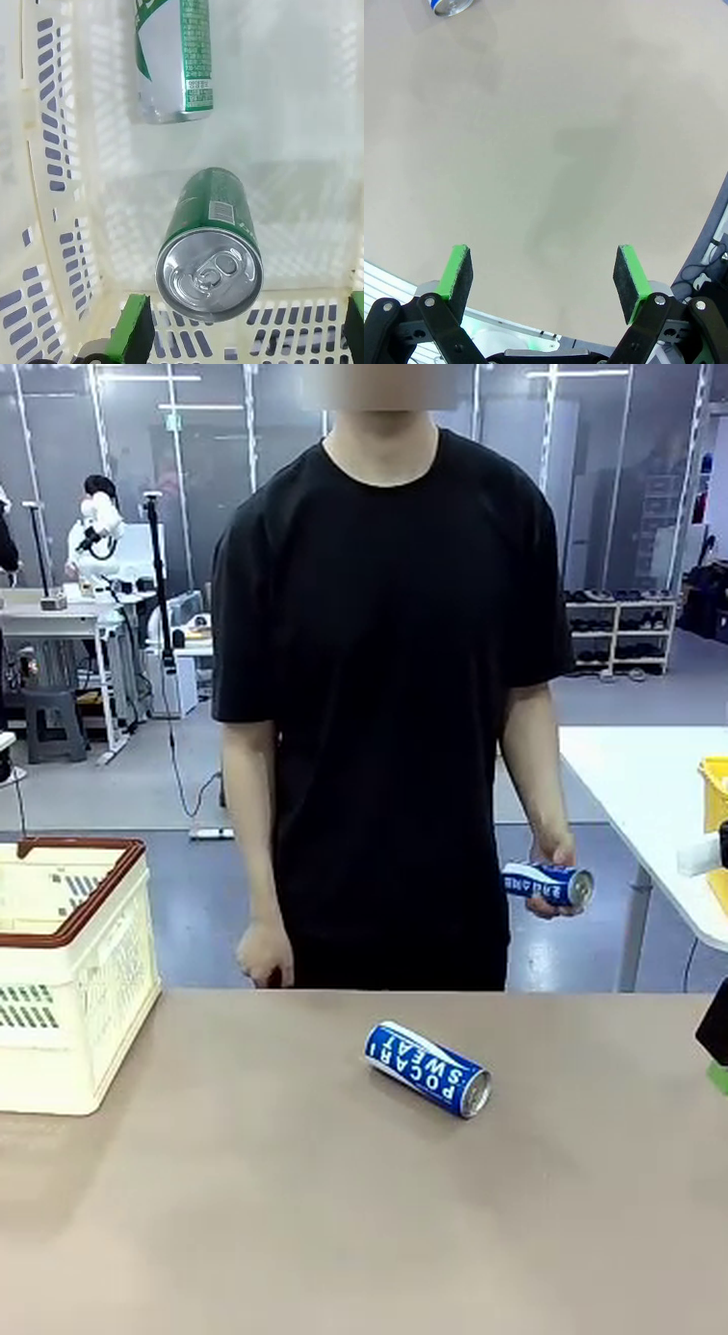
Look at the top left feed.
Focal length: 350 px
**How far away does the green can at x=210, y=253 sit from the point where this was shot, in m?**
around 0.157 m

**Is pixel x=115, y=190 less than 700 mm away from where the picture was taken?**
yep

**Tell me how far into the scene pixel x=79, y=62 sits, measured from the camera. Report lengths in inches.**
around 10.3 in

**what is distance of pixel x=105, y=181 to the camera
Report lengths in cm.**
around 28.9 cm

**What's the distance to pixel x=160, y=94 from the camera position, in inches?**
around 8.6 in

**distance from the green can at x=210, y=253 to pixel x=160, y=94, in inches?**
around 4.4 in

